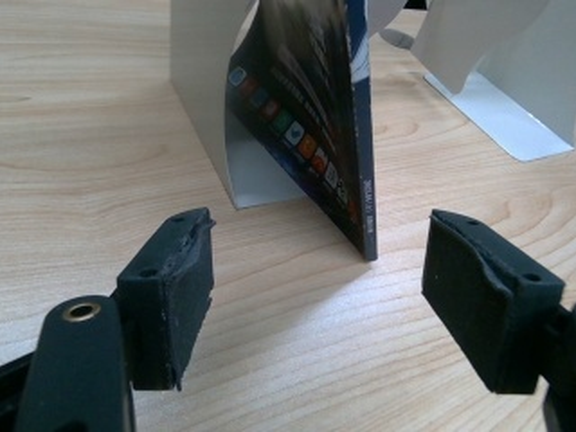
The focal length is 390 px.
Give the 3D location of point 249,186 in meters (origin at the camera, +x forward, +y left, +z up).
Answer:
(0.238, 0.024, 0.018)

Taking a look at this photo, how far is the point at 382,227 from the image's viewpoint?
0.243 metres

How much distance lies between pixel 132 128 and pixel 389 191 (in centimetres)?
17.5

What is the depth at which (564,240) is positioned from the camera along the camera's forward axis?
27.8 cm

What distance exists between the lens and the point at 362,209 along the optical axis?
17.9 cm

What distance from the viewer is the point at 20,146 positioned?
0.710 feet

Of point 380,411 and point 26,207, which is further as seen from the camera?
point 26,207

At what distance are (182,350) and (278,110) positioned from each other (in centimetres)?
21.4

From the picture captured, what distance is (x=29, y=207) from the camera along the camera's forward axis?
0.192 m

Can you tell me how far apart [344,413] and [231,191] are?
12.7 cm

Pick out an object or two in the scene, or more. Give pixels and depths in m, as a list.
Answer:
- grey metal bookend [202,99]: 0.230 m

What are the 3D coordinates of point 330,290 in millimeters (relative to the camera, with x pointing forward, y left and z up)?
(203, -22, -39)

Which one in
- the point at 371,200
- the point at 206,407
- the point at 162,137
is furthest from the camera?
the point at 162,137

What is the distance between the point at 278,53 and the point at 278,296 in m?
0.164

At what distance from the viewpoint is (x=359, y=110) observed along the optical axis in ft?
0.454

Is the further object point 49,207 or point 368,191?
point 49,207

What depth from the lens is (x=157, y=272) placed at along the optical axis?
7.2cm

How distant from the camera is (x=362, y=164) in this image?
0.158m
